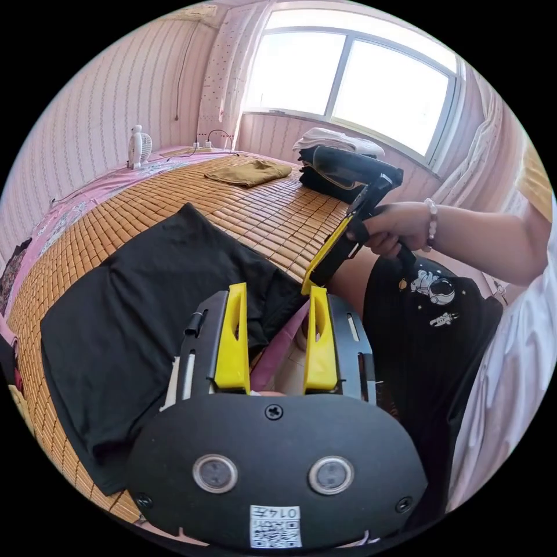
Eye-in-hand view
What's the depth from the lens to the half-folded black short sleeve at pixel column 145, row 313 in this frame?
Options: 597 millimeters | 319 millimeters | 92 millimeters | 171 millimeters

171 millimeters

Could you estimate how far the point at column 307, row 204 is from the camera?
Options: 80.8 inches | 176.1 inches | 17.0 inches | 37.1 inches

17.0 inches

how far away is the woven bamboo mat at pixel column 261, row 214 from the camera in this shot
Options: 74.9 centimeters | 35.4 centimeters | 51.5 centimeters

35.4 centimeters

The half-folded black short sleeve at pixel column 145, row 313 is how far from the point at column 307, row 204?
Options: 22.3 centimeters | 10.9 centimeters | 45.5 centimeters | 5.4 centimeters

45.5 centimeters

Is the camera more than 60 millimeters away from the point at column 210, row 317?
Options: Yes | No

Yes

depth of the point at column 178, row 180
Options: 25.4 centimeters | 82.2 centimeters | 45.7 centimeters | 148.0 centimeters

45.7 centimeters

